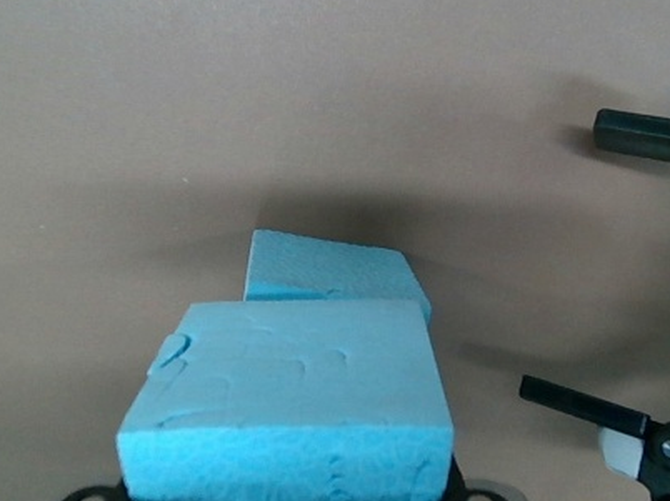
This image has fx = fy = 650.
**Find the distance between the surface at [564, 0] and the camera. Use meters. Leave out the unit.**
0.23

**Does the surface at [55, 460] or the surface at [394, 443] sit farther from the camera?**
surface at [55, 460]

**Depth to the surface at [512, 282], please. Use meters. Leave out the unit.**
0.27

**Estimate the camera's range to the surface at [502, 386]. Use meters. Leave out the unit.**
0.28

